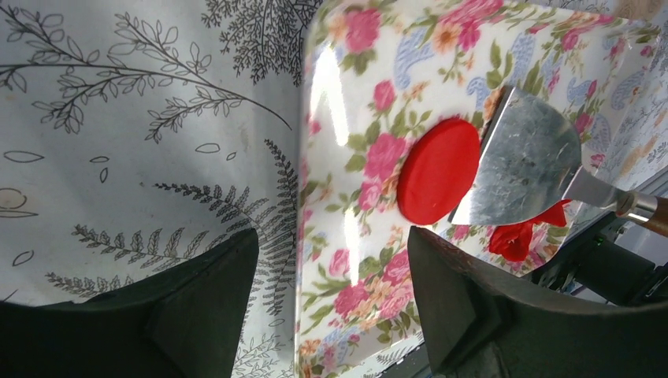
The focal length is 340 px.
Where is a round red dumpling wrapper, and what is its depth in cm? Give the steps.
Pixel: (437, 176)
Edges: (411, 221), (466, 122)
Span in pixels = √((466 - 411)² + (221 - 122)²) = 113 px
Physical span ≈ 6.3 cm
Depth = focal length · physical span / span in pixels = 340 · 6.3 / 113 = 19.0 cm
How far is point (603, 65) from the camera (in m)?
0.248
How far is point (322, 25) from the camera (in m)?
0.126
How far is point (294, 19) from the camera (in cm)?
12.0
